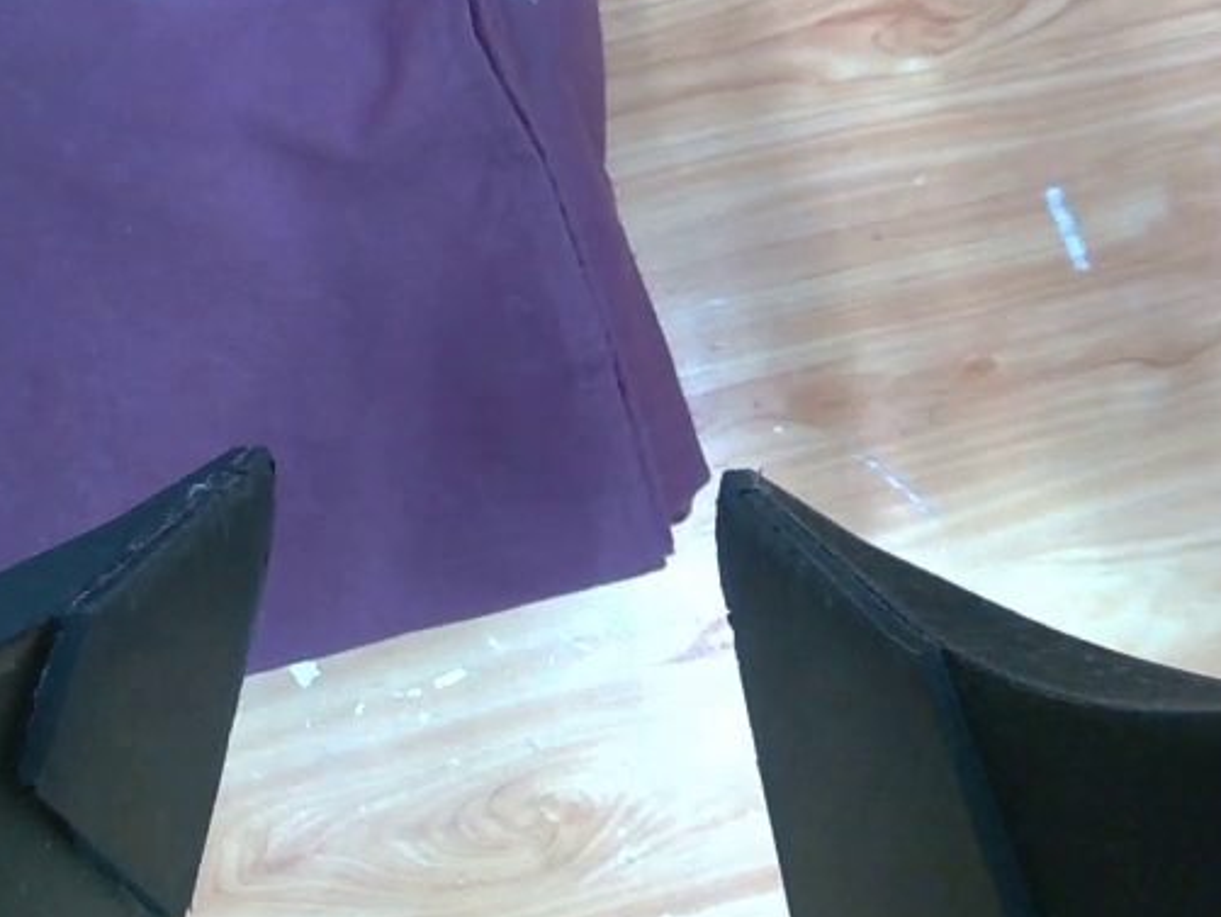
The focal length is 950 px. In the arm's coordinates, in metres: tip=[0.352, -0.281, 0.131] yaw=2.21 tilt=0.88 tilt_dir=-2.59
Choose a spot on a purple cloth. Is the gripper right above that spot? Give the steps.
Purple cloth: at (154, 113)
Spot straight below the gripper: (466, 452)
Gap right in the image: about -0.070 m
Gap up in the image: about 0.073 m
Image right, in the arm's axes = (cos(yaw), sin(yaw)) = (cos(2.21), sin(2.21)) = (-0.597, 0.803)
Image up, in the arm's axes = (-sin(yaw), cos(yaw)) = (-0.803, -0.597)
Move = gap right * image right + gap up * image up = -0.070 * (-0.597, 0.803) + 0.073 * (-0.803, -0.597) = (-0.017, -0.100) m
Goal = tip + move = (0.352, -0.281) + (-0.017, -0.100) = (0.335, -0.381) m
Length of the move = sqrt((-0.017)^2 + (-0.100)^2) = 0.101 m
Lined up (within 0.02 m)? 0.101 >= 0.02, so no
